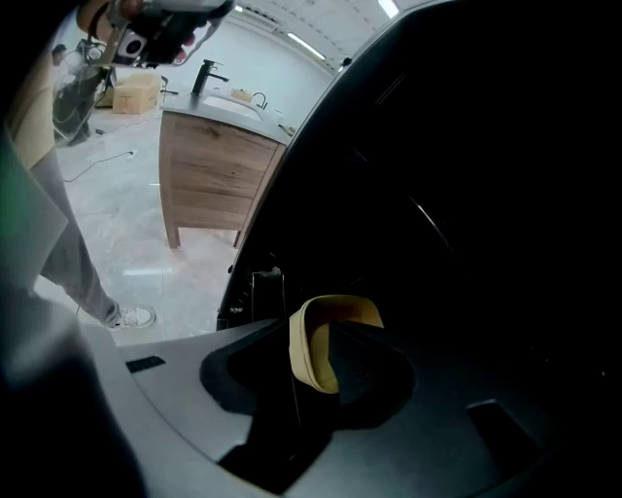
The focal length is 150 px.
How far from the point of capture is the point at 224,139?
1.301ft

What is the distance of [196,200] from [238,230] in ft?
1.058

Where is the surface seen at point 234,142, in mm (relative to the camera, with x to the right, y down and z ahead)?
(-266, -372, 423)

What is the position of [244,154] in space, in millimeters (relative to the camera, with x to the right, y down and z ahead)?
(-249, -355, 478)

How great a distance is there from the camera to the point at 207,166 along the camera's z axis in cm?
45.5

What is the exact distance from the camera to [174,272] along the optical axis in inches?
26.45

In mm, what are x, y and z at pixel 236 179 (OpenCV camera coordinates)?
(-315, -292, 562)

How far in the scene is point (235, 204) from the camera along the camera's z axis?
67.9 cm

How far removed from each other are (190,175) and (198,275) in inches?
23.14

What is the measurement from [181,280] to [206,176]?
0.611 m

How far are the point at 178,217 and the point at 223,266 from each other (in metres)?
0.420

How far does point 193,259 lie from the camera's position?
787 millimetres

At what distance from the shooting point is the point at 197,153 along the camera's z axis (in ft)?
1.289

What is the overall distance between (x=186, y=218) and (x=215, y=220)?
0.153 m

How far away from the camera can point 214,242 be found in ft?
3.072

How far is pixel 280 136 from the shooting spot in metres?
0.494

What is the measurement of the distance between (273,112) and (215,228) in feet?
17.449

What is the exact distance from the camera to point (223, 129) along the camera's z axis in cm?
36.6
